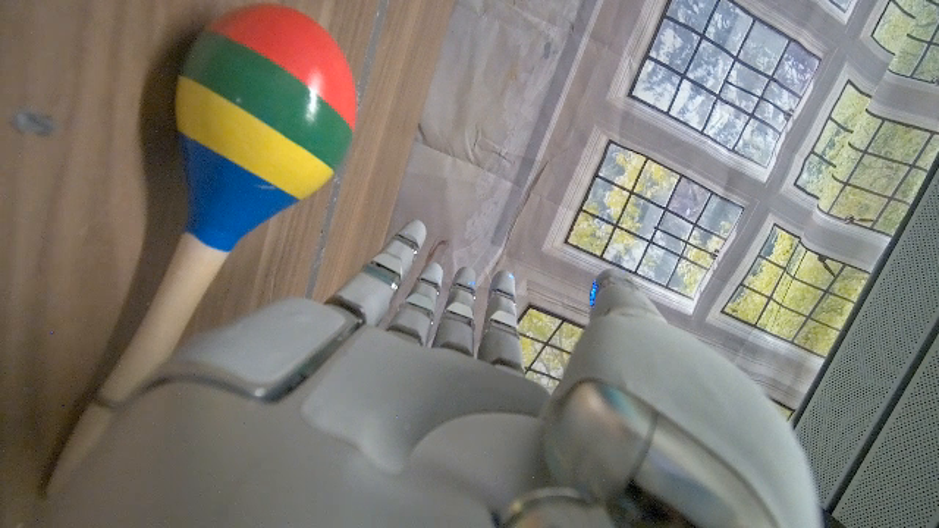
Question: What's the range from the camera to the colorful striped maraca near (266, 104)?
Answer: 10.9 centimetres

